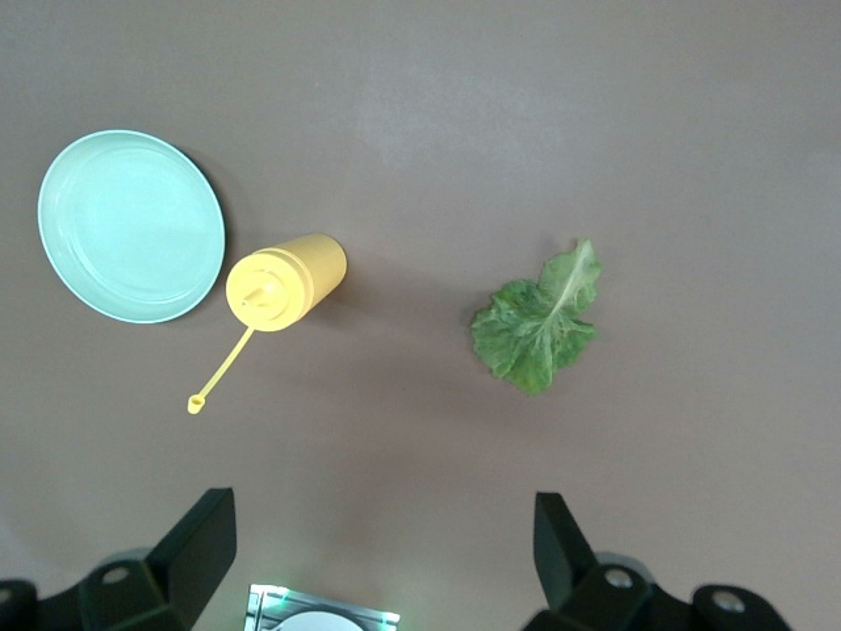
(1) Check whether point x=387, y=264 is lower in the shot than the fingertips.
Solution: Nope.
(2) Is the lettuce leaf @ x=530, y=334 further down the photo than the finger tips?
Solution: Nope.
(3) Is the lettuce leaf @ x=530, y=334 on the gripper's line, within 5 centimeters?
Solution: Nope.
